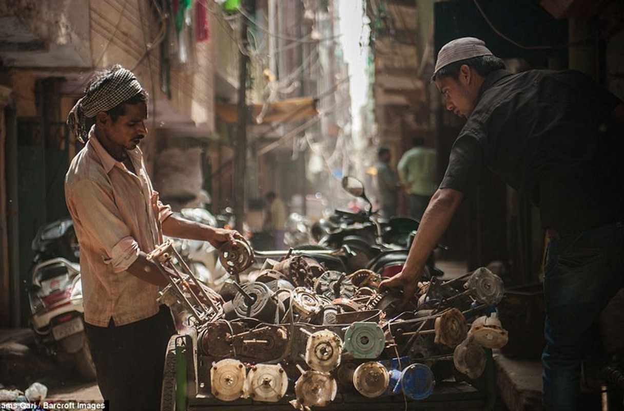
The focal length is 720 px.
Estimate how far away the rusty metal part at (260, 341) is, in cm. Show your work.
Edges: (232, 345), (288, 341)
Physical size ≈ 23.8 cm
Size in the image = √((288 - 232)² + (345 - 341)²) = 56 px
Distance = focal length · physical size / size in the image = 720 · 23.8 / 56 = 306.0 cm
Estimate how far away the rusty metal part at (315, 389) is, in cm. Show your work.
Edges: (294, 389), (337, 389)
Physical size ≈ 17.3 cm
Size in the image = 337 - 294 = 43 px
Distance = focal length · physical size / size in the image = 720 · 17.3 / 43 = 289.7 cm
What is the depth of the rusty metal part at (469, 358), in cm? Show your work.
Edges: (455, 348), (484, 370)
Physical size ≈ 14.7 cm
Size in the image = √((484 - 455)² + (370 - 348)²) = 36 px
Distance = focal length · physical size / size in the image = 720 · 14.7 / 36 = 294.0 cm
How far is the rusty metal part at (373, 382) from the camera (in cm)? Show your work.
Edges: (352, 379), (389, 379)
Physical size ≈ 14.8 cm
Size in the image = 389 - 352 = 37 px
Distance = focal length · physical size / size in the image = 720 · 14.8 / 37 = 288.0 cm
